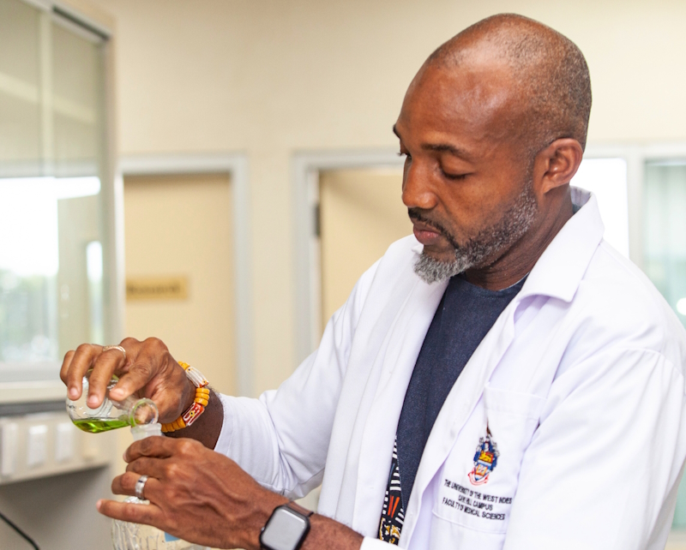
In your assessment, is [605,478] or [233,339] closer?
[605,478]

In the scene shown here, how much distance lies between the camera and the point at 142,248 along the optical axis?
11.5 feet

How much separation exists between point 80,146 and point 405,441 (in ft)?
4.92

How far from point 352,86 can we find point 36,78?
1.65m

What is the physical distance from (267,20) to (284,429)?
2.55 m

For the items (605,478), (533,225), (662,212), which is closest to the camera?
(605,478)

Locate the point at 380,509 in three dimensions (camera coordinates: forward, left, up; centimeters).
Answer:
(114, -6, -37)

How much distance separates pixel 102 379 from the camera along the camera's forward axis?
37.0 inches

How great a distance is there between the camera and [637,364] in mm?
937

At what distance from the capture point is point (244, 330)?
133 inches

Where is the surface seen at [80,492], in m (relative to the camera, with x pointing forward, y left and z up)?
(1.98, 0.72, -0.60)

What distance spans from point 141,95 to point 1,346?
1.87 meters

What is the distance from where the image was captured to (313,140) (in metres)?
3.38

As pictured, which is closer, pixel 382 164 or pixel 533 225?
pixel 533 225

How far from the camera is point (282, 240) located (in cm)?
338

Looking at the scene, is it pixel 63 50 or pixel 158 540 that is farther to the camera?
pixel 63 50

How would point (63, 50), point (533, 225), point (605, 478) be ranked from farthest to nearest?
point (63, 50), point (533, 225), point (605, 478)

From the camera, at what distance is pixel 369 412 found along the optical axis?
1212mm

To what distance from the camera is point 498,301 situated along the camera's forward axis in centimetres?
123

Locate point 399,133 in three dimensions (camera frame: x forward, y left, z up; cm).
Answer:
(117, -9, 23)

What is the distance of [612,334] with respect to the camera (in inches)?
38.4

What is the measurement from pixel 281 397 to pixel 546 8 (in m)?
2.68

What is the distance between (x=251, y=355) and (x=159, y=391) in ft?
7.48
